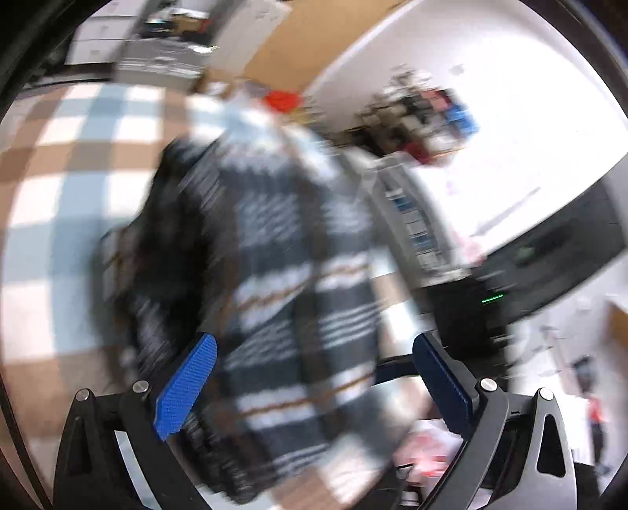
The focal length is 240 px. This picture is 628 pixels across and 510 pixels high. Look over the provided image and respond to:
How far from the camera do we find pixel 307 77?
70.52 inches

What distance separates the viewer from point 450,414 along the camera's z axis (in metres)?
0.06

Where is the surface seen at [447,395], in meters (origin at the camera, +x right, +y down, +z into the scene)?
(0.049, 0.046, 0.067)

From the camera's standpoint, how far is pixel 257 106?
1.34m

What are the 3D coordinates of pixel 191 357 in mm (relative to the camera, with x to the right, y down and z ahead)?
(-46, 34, 79)

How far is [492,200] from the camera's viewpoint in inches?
44.83

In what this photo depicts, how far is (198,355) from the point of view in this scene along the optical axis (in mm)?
86

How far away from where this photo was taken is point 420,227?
49.3cm

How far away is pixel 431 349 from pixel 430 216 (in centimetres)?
46.6

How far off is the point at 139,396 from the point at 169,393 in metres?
0.01

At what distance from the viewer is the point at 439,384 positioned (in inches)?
2.95

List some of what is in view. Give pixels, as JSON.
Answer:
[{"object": "case", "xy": [157, 59]}, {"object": "checked tabletop", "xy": [59, 196]}, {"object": "shoe rack", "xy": [424, 114]}]

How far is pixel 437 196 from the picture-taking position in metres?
0.48

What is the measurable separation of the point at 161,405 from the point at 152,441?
0.01 metres

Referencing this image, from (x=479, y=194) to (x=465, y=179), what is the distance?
0.430 feet
